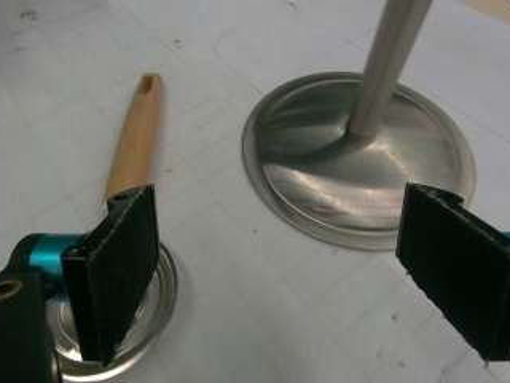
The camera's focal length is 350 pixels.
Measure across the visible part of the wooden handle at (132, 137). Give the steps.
Real size ≈ 2.3 cm
Edge pixels: (119, 134), (153, 143)
Size in the image = sqrt((153 - 119)^2 + (143 - 134)^2) = 35 px
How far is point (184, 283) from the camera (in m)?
0.179
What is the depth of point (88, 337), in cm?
6.5
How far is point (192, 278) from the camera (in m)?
0.180
